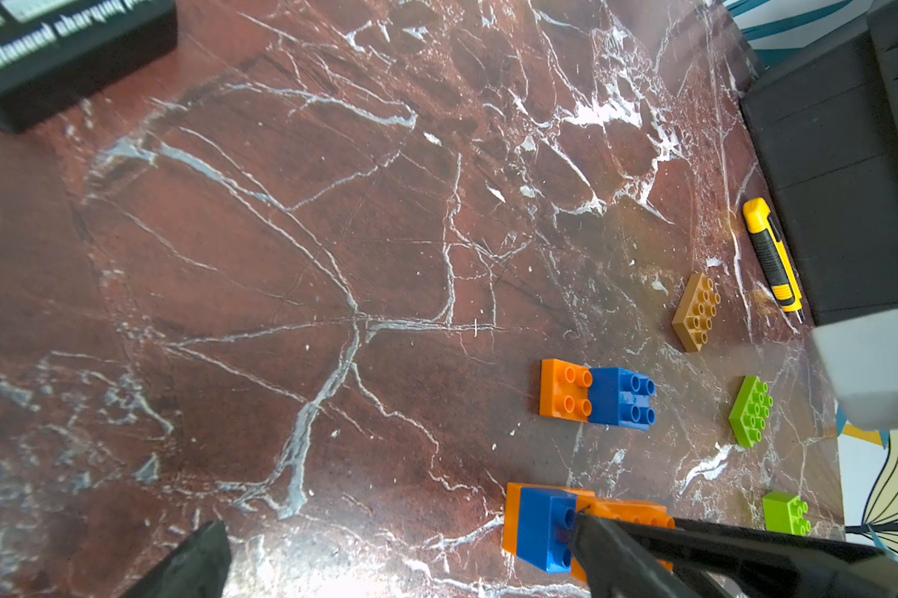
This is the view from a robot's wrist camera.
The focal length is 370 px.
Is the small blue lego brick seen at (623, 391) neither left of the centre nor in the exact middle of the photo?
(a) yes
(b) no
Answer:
a
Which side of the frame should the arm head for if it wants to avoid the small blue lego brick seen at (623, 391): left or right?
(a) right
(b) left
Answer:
b
